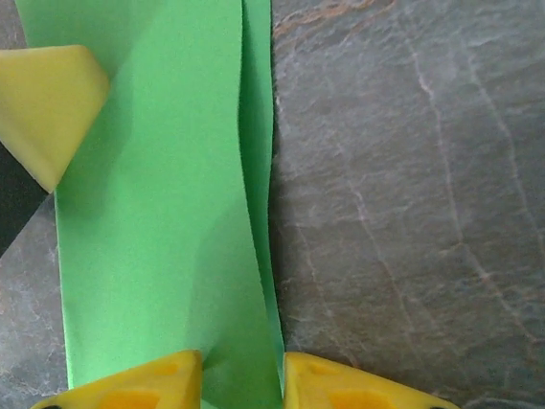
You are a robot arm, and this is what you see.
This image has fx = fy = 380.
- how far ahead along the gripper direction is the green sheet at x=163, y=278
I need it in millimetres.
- 27 millimetres
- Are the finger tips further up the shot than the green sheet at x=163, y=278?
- No
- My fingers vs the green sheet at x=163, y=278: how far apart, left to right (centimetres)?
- Left by 2.4 centimetres
